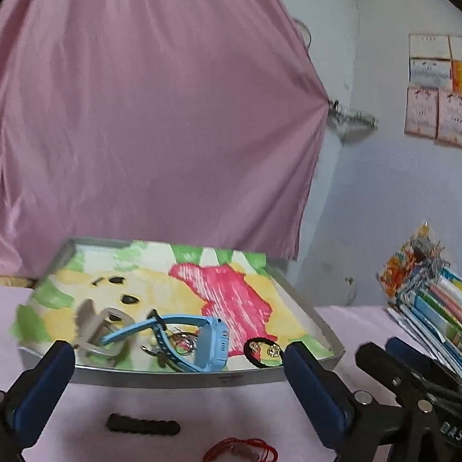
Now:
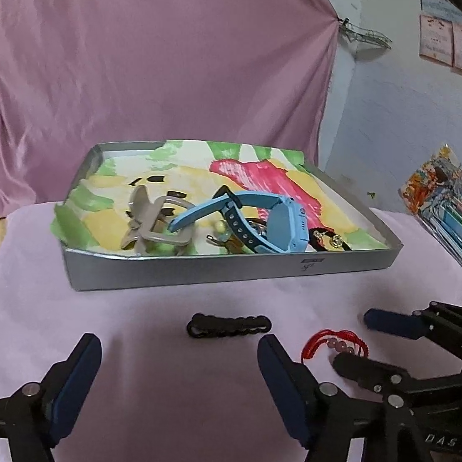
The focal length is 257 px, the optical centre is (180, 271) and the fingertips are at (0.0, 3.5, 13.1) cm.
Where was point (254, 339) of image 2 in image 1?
[162, 440]
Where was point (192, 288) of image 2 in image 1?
[118, 390]
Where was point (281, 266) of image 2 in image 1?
[198, 381]
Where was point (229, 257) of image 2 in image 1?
[145, 373]
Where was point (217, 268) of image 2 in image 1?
[138, 379]
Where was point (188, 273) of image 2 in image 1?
[114, 380]
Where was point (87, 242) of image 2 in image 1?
[42, 339]
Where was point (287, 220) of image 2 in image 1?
[209, 342]
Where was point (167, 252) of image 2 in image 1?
[100, 360]
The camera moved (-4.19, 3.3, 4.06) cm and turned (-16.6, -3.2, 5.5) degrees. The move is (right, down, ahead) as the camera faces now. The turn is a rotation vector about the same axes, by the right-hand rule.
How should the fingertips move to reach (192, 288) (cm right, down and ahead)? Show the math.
Match in image 1: (118, 390)
Lens distortion: too large to triangulate
Depth by eye ≈ 18.0 cm
Right of the camera = (x - centre x) * depth / focal length = (192 - 180) * 18.0 / 257 = 0.8 cm
Down from the camera = (y - centre y) * depth / focal length = (288 - 271) * 18.0 / 257 = 1.2 cm
Offset = (right, down, depth) - fingertips = (0.8, 1.2, 18.0) - (0.0, 3.5, 13.1) = (0.8, -2.3, 4.9) cm
Would the fingertips close on that exact spot? no
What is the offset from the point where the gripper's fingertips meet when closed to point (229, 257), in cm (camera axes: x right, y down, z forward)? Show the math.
Match in image 1: (145, 373)
Lens distortion: small
With the camera's turn undone = (145, 373) rotated by (16.6, 3.2, -5.5) degrees = (167, 295)
Parallax in x = 167 - 229 = -62 px
Pixels from centre = 167 - 180 = -13 px
Depth = (focal length * move right - pixels from centre * move ahead) / parallax = (257 * (-4.19) - (-13) * 4.06) / (-62) = (-1076.83 - (-52.78)) / (-62) = -1024.05 / (-62) = 16.5 cm
Right of the camera = (x - centre x) * depth / focal length = (229 - 180) * 16.5 / 257 = 3.1 cm
Down from the camera = (y - centre y) * depth / focal length = (257 - 271) * 16.5 / 257 = -0.9 cm
Offset = (right, down, depth) - fingertips = (3.1, -0.9, 16.5) - (0.0, 3.5, 13.1) = (3.1, -4.4, 3.4) cm
Would the fingertips close on that exact spot? no
